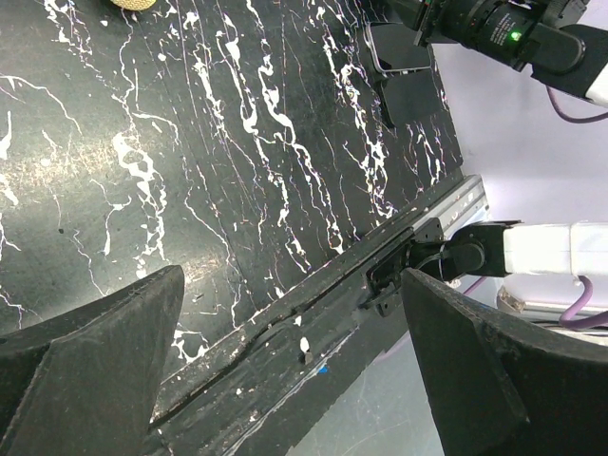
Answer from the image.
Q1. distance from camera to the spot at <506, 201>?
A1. Approx. 706 mm.

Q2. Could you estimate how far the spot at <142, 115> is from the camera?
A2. Approx. 314 mm.

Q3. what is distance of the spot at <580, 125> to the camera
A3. Approx. 565 mm.

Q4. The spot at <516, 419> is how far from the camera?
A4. Approx. 73 mm.

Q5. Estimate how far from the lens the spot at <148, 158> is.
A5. Approx. 315 mm.

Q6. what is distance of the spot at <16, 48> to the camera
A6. Approx. 260 mm.

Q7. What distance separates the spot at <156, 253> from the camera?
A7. Approx. 314 mm.

